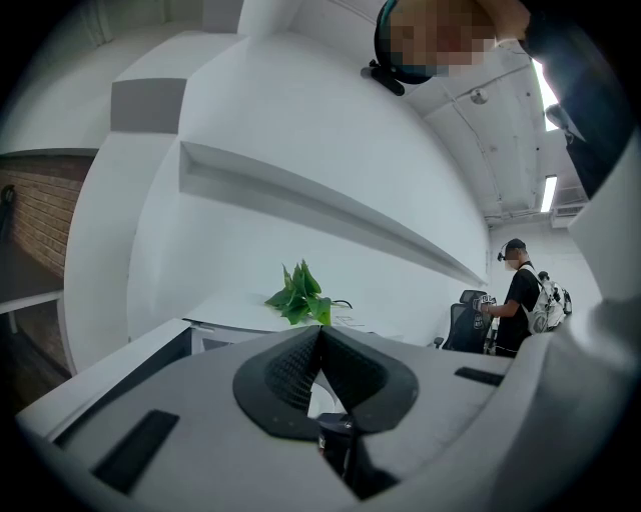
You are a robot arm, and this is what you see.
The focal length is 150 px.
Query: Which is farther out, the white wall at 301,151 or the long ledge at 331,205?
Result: the long ledge
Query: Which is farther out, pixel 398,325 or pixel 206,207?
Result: pixel 398,325
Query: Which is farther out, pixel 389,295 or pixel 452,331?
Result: pixel 452,331
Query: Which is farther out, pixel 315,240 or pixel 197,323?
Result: pixel 315,240
